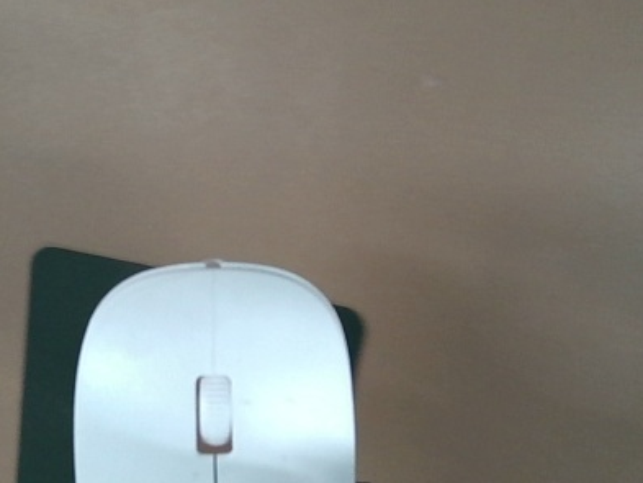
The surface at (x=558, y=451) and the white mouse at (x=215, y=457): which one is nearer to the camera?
white mouse at (x=215, y=457)
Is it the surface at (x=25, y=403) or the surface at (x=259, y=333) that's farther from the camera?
surface at (x=25, y=403)
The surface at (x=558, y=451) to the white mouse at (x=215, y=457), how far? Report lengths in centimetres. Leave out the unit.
21.9
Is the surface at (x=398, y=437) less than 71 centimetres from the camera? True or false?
True.
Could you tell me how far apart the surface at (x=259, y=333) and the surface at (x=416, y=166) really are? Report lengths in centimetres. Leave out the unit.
16.9
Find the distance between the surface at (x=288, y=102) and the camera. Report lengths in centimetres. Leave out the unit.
27.6
